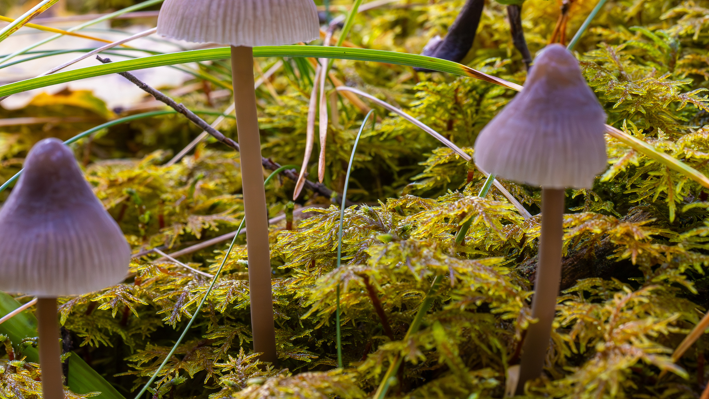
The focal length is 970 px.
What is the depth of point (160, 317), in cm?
16.0
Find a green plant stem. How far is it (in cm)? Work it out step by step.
Location: (339, 252)
Endpoints: (337, 366), (371, 110)
Apparent size = sqrt((371 - 337)^2 + (366 - 110)^2) = 258 px
True size: about 4.1 cm
Depth = focal length * true size / apparent size = 970 * 4.1 / 258 = 15.4 cm
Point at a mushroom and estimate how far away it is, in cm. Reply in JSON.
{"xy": [241, 24], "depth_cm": 12.9}
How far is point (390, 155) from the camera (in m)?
0.18
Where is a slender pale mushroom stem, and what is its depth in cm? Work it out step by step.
Location: (254, 202)
Endpoints: (242, 46), (269, 362)
Apparent size = sqrt((269 - 242)^2 + (362 - 46)^2) = 317 px
True size: about 4.6 cm
Depth = focal length * true size / apparent size = 970 * 4.6 / 317 = 14.1 cm
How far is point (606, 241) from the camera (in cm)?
14.7
